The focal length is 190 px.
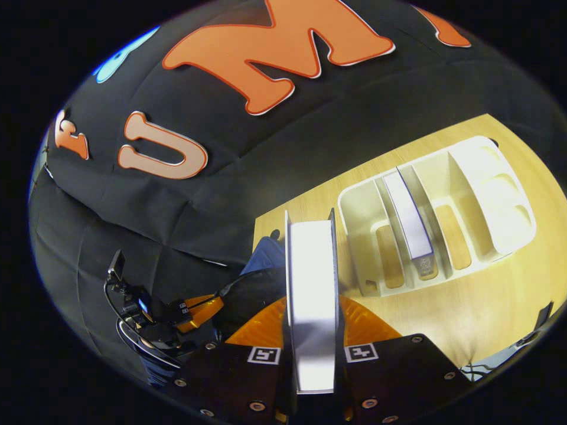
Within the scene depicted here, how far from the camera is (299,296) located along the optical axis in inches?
4.28

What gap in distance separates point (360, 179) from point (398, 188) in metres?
0.335

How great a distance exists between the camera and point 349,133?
0.449 metres

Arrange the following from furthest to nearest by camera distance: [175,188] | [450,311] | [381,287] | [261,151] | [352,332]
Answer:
[175,188], [261,151], [381,287], [450,311], [352,332]

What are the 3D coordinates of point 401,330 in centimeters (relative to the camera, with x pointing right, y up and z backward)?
(23.8, -28.1, -26.5)

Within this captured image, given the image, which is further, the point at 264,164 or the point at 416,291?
the point at 264,164

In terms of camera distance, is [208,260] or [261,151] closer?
[261,151]

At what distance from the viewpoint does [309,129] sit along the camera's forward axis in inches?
16.96

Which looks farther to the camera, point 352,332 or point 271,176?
point 271,176

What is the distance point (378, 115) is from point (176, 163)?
58.2 centimetres

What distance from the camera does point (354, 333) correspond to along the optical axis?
0.248ft

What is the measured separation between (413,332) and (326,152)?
0.572 metres

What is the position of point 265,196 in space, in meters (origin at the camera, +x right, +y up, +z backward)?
(-0.070, 0.071, -0.732)

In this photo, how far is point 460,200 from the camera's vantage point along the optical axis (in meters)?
0.282

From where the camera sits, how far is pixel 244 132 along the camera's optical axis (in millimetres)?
421

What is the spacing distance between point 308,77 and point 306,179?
410mm

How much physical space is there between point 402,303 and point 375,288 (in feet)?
0.268

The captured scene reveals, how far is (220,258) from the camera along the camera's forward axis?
908 mm

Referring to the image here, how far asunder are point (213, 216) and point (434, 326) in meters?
0.879

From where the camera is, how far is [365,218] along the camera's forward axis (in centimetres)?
42.9

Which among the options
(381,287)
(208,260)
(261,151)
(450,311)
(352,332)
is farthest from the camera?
(208,260)

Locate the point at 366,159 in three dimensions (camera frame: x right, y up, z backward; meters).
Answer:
(0.269, 0.203, -0.562)

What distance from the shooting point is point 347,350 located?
5.7 centimetres
